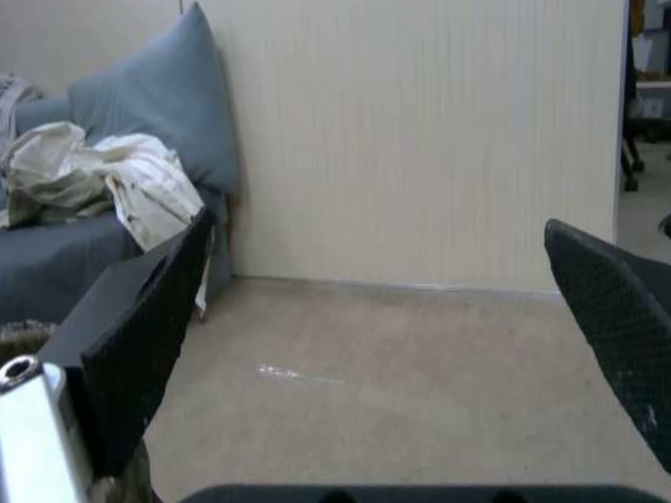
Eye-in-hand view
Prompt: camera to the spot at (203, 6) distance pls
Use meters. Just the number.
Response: 1.246

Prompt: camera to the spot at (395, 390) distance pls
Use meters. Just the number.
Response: 0.818

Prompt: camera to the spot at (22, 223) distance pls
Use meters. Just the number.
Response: 1.051

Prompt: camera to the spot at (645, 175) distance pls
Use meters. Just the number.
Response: 1.963

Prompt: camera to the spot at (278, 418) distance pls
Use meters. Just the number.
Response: 0.793

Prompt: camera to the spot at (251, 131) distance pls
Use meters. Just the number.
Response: 1.280

